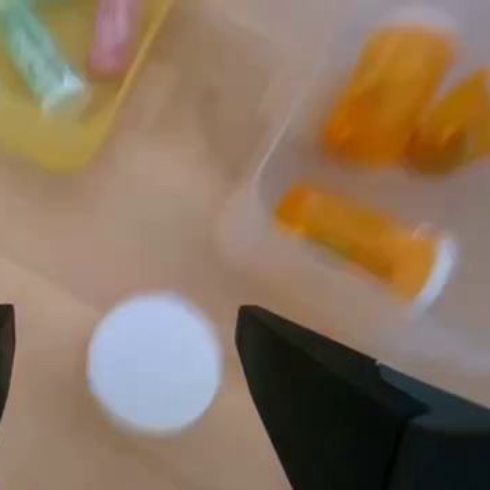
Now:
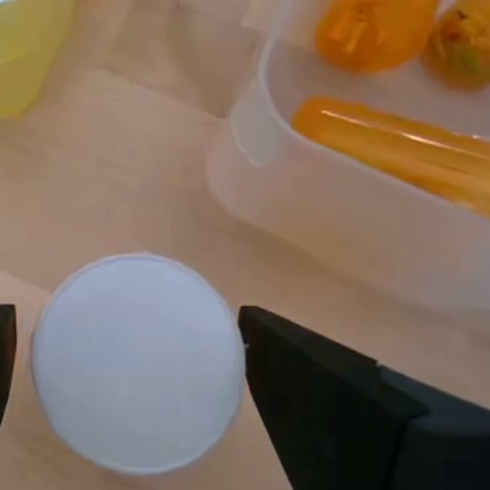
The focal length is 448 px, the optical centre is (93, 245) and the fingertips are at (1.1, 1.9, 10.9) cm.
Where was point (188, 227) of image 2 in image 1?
[201, 271]
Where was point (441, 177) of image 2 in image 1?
[377, 262]
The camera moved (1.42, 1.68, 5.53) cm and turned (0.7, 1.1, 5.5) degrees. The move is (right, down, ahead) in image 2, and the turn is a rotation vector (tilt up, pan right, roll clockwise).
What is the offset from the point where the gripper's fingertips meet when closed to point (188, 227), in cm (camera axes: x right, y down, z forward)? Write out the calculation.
In image 1: (201, 271)
Lens distortion: small
Without the rotation = (201, 271) rotated by (-0.7, -1.1, -5.5) degrees = (194, 266)
Disparity in y = 266 - 227 = 39 px
Pixels from centre = 266 - 245 = 21 px
Depth = (focal length * move down - pixels from centre * move ahead) / disparity = (448 * 1.68 - 21 * 5.53) / 39 = (752.64 - 116.13) / 39 = 636.51 / 39 = 16.3 cm
Right of the camera = (x - centre x) * depth / focal length = (188 - 93) * 16.3 / 448 = 3.5 cm
Down from the camera = (y - centre y) * depth / focal length = (227 - 245) * 16.3 / 448 = -0.7 cm
Offset = (right, down, depth) - fingertips = (3.5, -0.7, 16.3) - (1.1, 1.9, 10.9) = (2.4, -2.6, 5.4) cm
Would closing now pinch that exact spot? no
